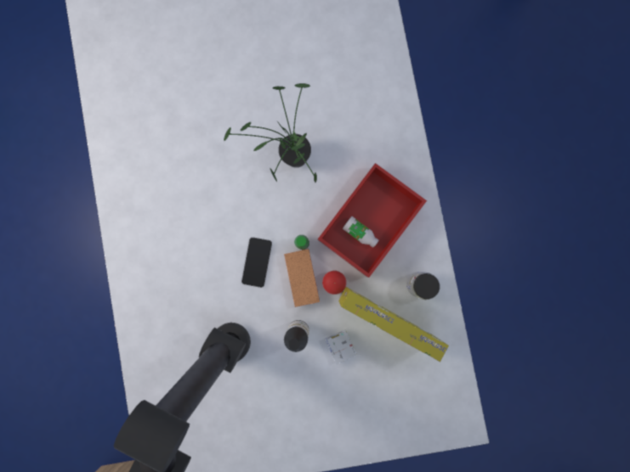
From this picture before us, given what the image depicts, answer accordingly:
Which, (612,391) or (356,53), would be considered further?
(612,391)

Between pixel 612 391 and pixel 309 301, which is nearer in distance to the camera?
pixel 309 301

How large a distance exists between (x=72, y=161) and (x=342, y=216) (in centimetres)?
166.9

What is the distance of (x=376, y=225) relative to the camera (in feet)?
4.549

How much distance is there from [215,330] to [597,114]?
7.260 feet

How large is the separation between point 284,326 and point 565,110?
1.897 meters

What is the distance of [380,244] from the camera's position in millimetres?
1383

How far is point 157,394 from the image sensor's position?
53.81 inches

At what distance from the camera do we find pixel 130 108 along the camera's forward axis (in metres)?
1.422

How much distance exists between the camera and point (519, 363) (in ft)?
7.077

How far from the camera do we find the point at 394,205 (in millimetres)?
1389

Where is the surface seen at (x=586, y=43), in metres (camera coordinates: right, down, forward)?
(1.422, -1.010, 2.246)

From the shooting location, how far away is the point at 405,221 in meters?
1.344

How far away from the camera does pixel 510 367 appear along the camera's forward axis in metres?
2.157

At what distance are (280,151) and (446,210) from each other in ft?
3.930

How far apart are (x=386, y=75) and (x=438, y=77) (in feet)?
3.192

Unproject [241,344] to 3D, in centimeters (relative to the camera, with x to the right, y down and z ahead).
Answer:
(-21.4, 31.7, 123.1)

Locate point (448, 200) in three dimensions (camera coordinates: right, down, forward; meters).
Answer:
(0.693, -0.183, 2.208)

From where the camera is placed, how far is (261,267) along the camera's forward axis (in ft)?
4.521

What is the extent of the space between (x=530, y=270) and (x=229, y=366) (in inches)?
66.04
